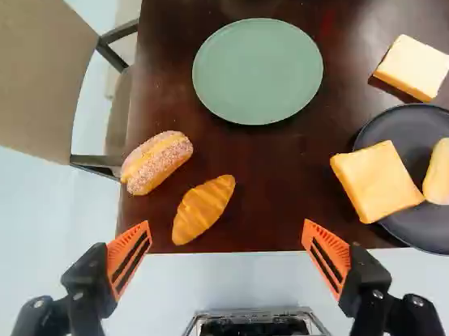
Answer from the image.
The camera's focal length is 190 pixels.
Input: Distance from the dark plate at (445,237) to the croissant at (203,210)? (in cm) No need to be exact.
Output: Around 37 centimeters
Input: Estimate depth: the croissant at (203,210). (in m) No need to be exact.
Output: Around 0.30 meters
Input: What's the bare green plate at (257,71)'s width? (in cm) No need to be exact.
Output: Around 25 centimeters
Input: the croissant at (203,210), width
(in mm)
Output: Around 66 millimeters
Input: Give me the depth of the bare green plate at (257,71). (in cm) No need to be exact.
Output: Around 39 centimeters
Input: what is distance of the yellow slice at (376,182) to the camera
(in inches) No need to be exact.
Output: Around 11 inches
